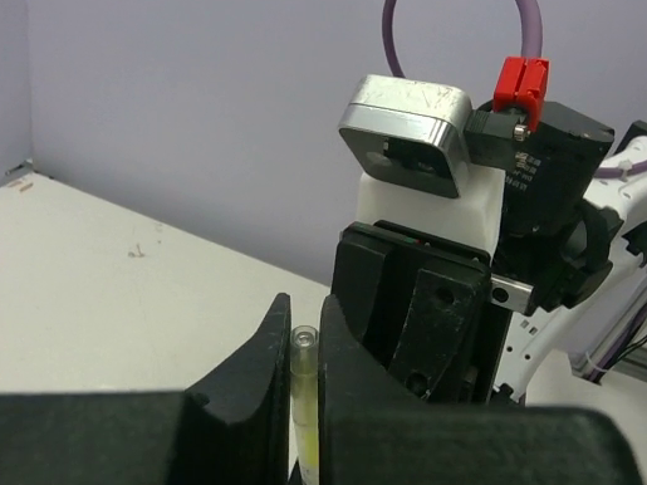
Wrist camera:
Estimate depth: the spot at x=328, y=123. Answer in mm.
~724 millimeters
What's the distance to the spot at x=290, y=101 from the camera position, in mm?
~721 millimeters
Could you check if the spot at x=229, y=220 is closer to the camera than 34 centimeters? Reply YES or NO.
NO
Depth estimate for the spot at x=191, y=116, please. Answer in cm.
~77.2 centimeters
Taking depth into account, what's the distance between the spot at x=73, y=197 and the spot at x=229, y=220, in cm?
~25.7 centimeters
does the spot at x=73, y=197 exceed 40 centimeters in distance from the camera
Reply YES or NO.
YES
